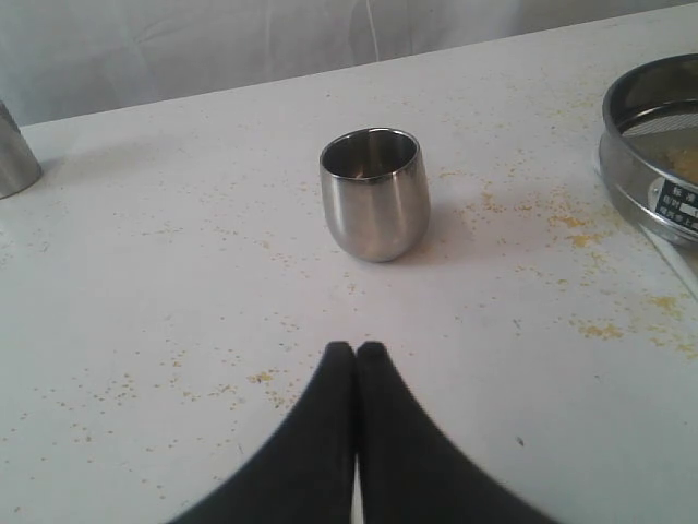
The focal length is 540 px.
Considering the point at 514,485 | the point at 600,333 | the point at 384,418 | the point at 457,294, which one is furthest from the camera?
the point at 457,294

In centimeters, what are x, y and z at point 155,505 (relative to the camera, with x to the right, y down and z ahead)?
(-9.1, 12.7, 25.7)

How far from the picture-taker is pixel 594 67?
0.57m

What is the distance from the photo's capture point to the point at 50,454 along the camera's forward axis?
0.948 feet

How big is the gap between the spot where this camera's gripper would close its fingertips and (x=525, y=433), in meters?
0.17

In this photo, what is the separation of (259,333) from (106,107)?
59.8cm

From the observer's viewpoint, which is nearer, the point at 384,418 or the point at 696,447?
the point at 384,418

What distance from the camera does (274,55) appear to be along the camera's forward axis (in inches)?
29.41

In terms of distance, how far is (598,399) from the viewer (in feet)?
0.88

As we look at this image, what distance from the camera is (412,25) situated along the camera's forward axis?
2.383 feet

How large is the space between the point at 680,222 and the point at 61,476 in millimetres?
368

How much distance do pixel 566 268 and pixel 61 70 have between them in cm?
72.8

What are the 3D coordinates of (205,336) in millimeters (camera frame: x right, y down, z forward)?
(-90, 63, 343)

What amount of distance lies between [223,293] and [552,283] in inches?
8.59

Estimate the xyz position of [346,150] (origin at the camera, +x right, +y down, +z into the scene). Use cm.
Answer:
(-0.1, -6.2, 37.9)

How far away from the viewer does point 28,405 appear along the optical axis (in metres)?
0.32

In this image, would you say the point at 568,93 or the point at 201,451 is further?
the point at 568,93

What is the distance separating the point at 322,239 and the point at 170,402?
0.16 meters

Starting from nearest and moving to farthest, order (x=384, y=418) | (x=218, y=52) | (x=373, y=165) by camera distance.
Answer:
(x=384, y=418), (x=373, y=165), (x=218, y=52)

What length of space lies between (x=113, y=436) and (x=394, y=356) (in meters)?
0.16

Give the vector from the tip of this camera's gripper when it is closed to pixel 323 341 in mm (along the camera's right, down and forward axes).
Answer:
(-16, 30, 205)

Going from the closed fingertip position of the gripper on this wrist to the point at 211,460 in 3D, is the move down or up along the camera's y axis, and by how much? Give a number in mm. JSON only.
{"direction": "down", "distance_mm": 80}

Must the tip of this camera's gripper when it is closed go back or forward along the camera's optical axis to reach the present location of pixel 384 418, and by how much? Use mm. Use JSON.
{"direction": "back", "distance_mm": 35}

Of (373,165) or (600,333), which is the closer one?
(600,333)

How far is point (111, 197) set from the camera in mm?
512

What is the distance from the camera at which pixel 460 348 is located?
305 millimetres

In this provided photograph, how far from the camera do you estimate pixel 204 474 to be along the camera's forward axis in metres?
0.27
